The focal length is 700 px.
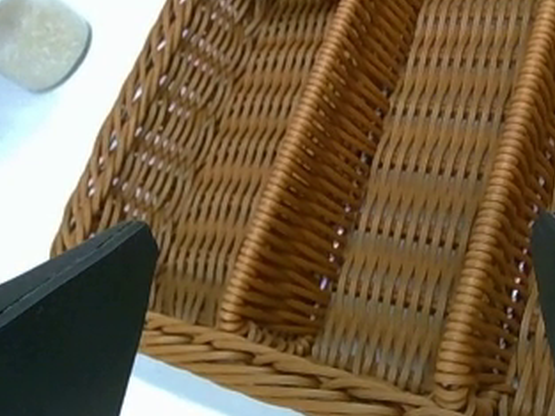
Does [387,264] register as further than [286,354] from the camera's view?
Yes

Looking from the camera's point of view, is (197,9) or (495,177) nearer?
(495,177)

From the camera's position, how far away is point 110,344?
0.431 ft

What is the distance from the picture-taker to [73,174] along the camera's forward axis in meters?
0.43

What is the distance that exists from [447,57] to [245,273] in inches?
5.44

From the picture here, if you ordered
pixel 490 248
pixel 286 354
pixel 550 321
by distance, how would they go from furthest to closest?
pixel 286 354
pixel 490 248
pixel 550 321

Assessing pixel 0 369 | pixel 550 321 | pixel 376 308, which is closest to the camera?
pixel 0 369

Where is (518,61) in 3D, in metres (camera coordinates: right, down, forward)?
(0.105, -0.064, 0.289)

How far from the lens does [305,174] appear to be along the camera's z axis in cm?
27.4

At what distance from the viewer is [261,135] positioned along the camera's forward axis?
34.9 cm

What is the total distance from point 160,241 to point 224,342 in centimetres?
10.7

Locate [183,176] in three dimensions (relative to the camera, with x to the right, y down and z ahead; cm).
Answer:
(-4.6, -1.6, 35.4)

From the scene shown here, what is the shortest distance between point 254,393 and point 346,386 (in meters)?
0.03

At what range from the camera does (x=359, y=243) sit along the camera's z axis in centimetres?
29.8

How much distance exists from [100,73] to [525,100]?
305 millimetres

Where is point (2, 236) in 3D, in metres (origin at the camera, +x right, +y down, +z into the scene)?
(-0.162, 0.016, 0.439)

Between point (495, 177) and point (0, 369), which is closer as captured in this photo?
point (0, 369)

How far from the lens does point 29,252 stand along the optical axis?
420 mm

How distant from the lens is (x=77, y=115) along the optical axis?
448 millimetres

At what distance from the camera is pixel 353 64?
289mm

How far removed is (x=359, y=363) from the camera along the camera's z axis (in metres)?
0.28

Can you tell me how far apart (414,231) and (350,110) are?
5.7 cm

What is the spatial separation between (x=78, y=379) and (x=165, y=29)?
0.813ft
